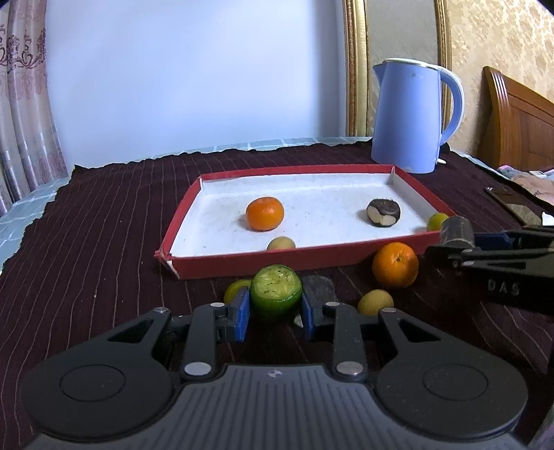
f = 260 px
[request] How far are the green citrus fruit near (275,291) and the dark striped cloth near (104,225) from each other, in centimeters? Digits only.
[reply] 32.6
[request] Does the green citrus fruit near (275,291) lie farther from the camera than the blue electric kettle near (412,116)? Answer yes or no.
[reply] no
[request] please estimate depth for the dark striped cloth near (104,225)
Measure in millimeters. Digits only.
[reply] 333
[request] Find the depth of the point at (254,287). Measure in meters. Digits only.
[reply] 0.144
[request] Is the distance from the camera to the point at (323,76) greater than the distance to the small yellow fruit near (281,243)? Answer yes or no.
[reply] yes
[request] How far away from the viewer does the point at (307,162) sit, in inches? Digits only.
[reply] 19.9
